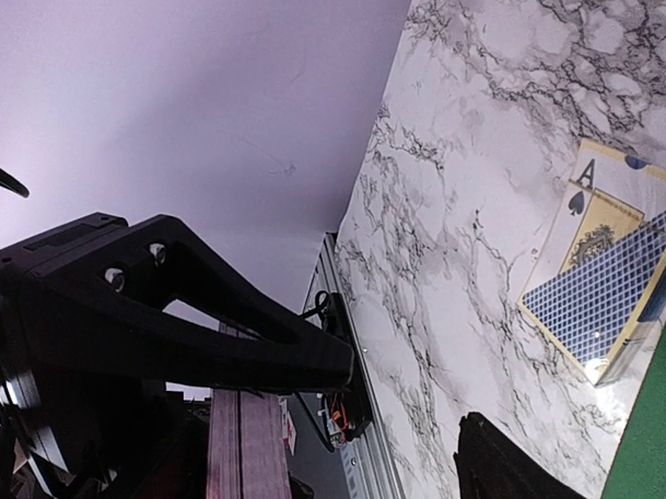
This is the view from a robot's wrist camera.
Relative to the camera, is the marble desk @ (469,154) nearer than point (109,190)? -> yes
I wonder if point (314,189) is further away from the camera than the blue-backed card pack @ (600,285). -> yes
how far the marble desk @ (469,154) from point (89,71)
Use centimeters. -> 46.2 centimeters
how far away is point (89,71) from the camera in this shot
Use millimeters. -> 379 millimeters
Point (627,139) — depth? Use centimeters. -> 13.4 centimeters
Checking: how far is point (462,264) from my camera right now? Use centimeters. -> 26.2 centimeters
